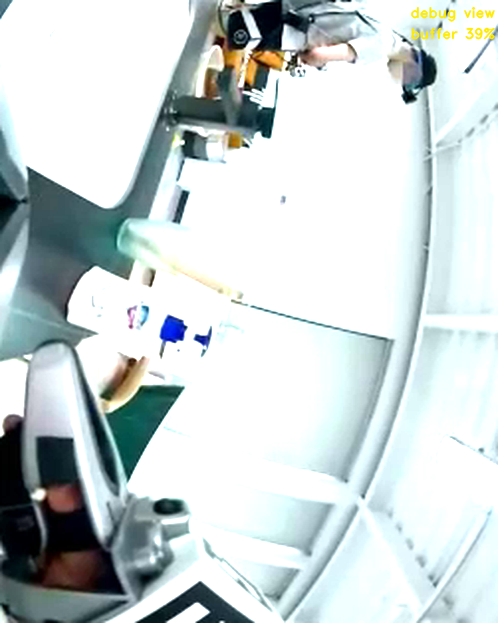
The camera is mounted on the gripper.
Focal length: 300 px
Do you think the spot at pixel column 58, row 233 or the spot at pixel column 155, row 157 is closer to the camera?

spot at pixel column 58, row 233

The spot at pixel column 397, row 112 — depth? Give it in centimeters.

294

